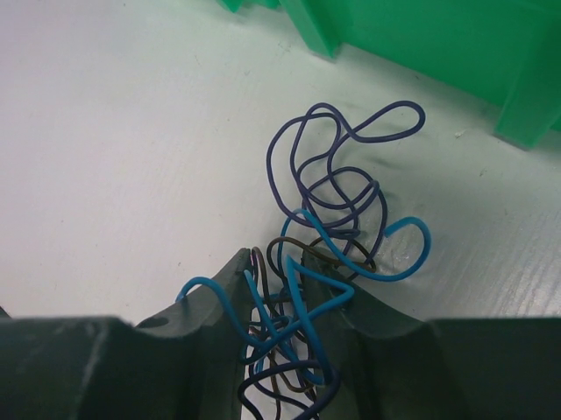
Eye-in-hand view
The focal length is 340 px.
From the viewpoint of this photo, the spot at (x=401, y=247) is 138 millimetres away.
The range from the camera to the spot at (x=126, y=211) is 208 millimetres.
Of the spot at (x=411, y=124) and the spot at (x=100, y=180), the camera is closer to the spot at (x=411, y=124).
